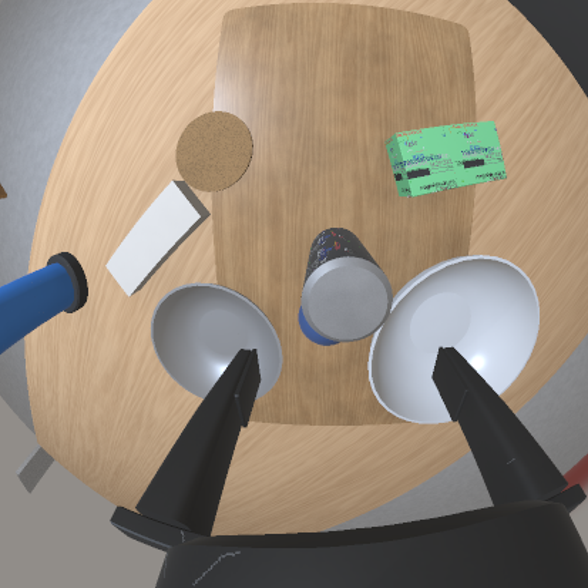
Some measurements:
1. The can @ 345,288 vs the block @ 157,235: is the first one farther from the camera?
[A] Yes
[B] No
B
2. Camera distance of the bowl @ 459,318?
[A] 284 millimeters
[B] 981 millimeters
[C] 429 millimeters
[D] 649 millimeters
A
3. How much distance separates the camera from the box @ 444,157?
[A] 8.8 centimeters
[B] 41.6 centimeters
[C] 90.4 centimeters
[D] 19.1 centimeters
D
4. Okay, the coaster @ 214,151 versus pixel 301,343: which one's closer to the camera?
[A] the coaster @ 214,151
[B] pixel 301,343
A
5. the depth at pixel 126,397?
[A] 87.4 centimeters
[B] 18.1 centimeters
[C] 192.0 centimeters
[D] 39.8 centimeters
D
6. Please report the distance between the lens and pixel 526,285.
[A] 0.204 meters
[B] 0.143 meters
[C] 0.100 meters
A
